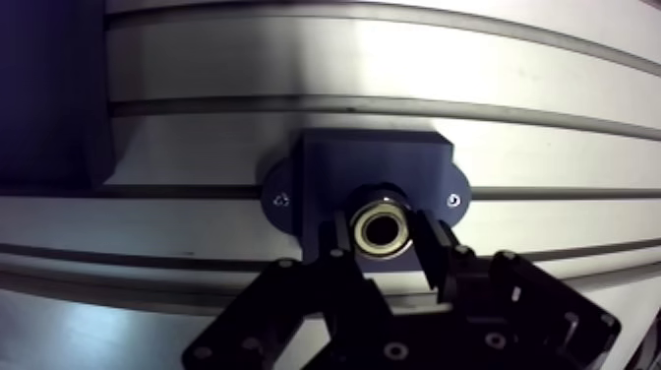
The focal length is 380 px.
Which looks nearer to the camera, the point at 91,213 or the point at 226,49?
the point at 226,49

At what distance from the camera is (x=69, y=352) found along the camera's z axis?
244 mm

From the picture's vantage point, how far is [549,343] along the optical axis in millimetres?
95

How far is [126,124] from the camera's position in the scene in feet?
0.624

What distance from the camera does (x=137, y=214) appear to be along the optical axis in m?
0.212

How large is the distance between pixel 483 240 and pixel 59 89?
0.900 feet

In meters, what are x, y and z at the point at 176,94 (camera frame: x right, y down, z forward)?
(-0.073, -0.049, 0.185)

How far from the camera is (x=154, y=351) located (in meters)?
0.241

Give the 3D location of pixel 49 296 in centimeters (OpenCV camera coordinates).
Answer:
(-20.0, 8.1, 22.3)

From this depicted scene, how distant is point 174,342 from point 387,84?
0.218 meters

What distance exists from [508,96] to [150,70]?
198 millimetres

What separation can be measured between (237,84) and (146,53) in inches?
2.11

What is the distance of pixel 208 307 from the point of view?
23.3 cm

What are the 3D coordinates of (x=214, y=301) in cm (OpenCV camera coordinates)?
(-6.7, 7.4, 23.5)

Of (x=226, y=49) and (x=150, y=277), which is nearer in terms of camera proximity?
(x=226, y=49)

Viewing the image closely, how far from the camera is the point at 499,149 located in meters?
0.204

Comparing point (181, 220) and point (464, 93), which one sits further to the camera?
point (181, 220)

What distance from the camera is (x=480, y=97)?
0.628ft

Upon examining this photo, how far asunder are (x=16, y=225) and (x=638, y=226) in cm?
49.6

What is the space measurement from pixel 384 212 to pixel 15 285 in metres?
0.284

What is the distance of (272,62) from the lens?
0.182m
